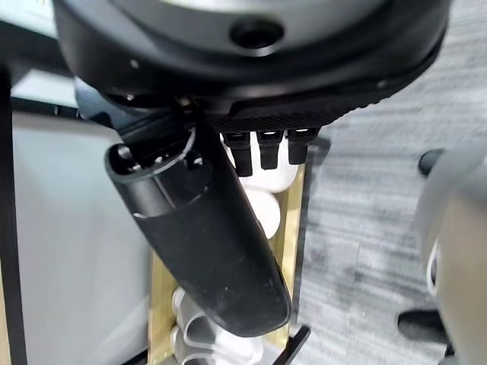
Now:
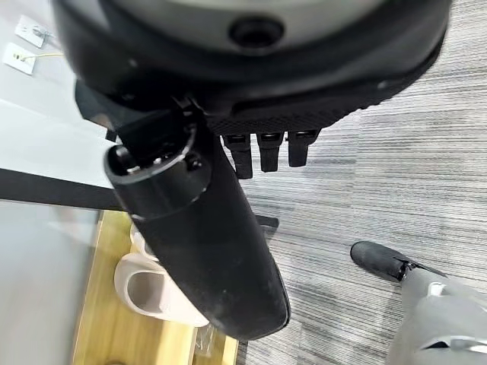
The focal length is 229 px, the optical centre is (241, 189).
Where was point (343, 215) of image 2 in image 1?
[408, 116]
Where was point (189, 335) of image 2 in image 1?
hidden
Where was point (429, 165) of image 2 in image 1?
out of view
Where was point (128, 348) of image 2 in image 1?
hidden
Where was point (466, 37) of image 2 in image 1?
out of view
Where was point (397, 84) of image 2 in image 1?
on the gripper
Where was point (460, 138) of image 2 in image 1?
out of view
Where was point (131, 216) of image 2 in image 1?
on the gripper
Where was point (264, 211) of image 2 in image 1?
hidden
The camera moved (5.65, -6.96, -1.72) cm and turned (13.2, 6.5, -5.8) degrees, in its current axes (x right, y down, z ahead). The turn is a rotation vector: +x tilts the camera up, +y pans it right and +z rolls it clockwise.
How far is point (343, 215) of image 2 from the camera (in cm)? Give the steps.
Match in image 1: (408, 116)
Lens distortion: small
Without the rotation = (408, 116) rotated by (-13.2, -6.5, 5.8) degrees = (369, 188)
Parallax in y = 188 - 215 = -27 px
Pixels from centre = 188 - 189 = -1 px
Depth = (focal length · move down - pixels from centre · move ahead) / parallax = (229 · (-6.96) - (-1) · (-1.72)) / (-27) = (-1593.84 - 1.72) / (-27) = -1595.56 / (-27) = 59.1 cm
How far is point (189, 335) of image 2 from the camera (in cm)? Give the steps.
Match in image 1: hidden, so can't triangulate
Depth by eye ≈ 39.1 cm
